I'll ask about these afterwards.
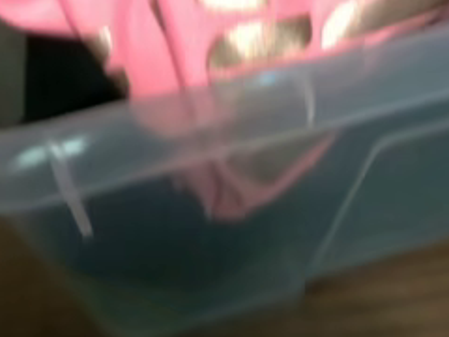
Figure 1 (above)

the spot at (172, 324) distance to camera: 21.5 cm
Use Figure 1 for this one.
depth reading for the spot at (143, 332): 21.5 cm
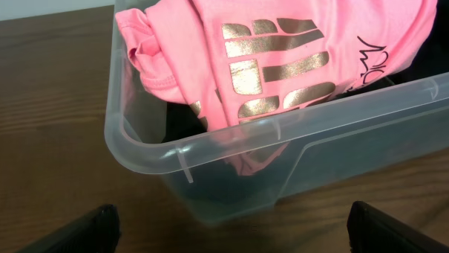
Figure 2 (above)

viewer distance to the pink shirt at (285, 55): 13.9 cm
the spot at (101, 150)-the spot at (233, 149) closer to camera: The spot at (233, 149)
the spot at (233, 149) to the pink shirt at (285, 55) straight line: 7.1 cm
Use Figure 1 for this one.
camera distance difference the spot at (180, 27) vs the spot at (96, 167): 3.4 cm
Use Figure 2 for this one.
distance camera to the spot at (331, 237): 19.4 cm
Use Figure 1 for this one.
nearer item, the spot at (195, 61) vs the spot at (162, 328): The spot at (195, 61)
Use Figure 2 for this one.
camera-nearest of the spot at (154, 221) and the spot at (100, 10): The spot at (154, 221)
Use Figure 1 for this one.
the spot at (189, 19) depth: 13.1 cm
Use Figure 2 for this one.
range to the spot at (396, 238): 6.7 cm
